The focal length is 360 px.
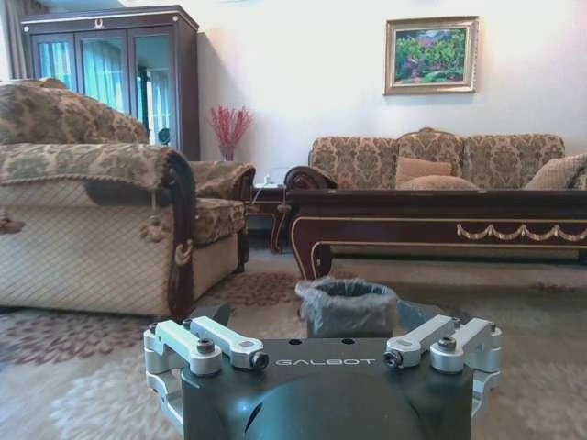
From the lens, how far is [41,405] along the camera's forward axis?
0.853 meters

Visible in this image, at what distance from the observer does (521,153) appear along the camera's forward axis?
284.8 centimetres

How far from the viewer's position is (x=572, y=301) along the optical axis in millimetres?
1613

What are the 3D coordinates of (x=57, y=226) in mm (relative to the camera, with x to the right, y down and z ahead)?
(-894, 7, 1349)

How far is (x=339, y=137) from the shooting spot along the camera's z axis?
3.131 m

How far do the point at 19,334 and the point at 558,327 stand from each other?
192.9cm

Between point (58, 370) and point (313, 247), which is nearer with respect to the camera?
point (58, 370)

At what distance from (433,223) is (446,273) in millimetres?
987

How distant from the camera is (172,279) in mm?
1305

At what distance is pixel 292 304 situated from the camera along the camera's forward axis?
157.9cm

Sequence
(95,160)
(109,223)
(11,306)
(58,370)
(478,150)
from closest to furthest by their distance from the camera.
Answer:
(58,370), (95,160), (109,223), (11,306), (478,150)

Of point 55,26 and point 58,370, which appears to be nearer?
point 58,370

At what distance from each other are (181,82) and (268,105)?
80.0 cm

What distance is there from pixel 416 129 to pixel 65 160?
9.427 feet

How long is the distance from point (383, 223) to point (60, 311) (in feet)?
4.406

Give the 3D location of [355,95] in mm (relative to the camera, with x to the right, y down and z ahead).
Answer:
(552, -1185, 3304)

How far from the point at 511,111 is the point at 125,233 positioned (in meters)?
3.238

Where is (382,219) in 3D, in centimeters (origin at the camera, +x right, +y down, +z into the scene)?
(31.4, -2.0, 130.8)

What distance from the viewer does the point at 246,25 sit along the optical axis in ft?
11.066

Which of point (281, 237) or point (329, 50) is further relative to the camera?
point (329, 50)

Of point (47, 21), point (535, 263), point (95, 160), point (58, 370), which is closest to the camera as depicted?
point (58, 370)

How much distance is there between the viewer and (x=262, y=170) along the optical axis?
11.264ft

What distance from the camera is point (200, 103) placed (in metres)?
3.507
